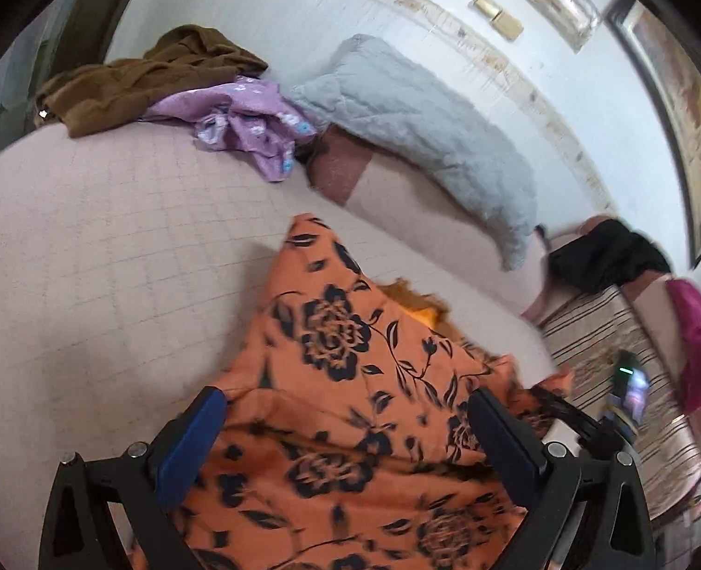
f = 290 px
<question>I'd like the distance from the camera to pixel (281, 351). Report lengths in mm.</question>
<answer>183</answer>
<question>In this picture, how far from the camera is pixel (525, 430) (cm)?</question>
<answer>7.3</answer>
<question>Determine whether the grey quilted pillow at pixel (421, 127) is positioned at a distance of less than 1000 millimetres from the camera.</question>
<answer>yep</answer>
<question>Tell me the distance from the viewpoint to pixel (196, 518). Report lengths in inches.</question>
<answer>4.2</answer>
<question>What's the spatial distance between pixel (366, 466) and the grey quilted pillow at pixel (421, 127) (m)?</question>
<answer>0.512</answer>
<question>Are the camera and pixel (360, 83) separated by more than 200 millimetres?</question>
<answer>yep</answer>
